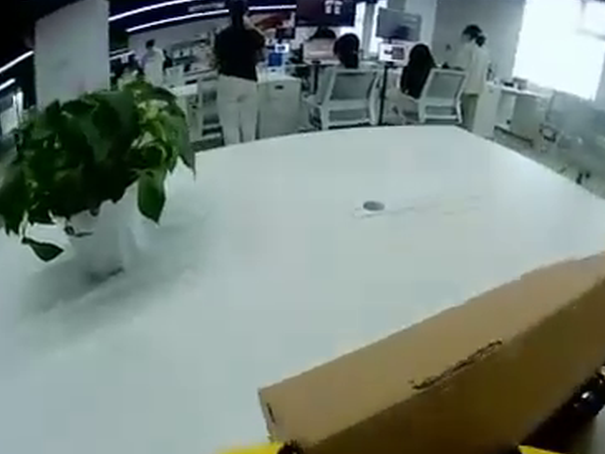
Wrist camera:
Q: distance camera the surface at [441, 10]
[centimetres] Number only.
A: 523
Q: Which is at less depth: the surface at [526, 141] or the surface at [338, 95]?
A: surface at [338, 95]
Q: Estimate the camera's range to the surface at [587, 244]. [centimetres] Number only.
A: 51
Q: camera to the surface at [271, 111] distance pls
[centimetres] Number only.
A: 299
